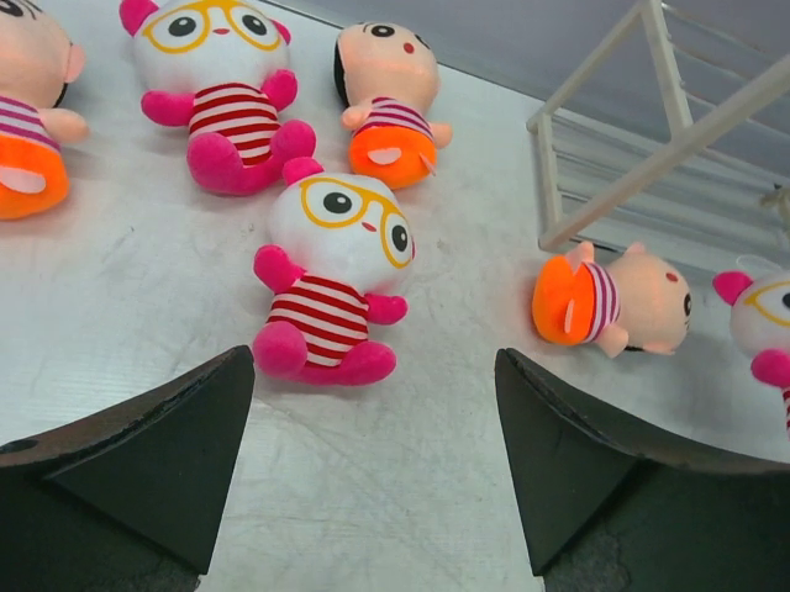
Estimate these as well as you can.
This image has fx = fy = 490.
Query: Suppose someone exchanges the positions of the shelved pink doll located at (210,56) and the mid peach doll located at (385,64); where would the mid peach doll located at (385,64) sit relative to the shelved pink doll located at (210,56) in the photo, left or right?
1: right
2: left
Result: 2
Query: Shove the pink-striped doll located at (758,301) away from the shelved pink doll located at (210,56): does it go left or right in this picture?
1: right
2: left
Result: 1
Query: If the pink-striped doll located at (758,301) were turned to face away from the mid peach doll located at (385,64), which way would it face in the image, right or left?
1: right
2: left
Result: 1
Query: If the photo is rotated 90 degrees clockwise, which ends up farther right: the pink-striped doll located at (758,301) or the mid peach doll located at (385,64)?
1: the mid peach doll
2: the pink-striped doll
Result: 1
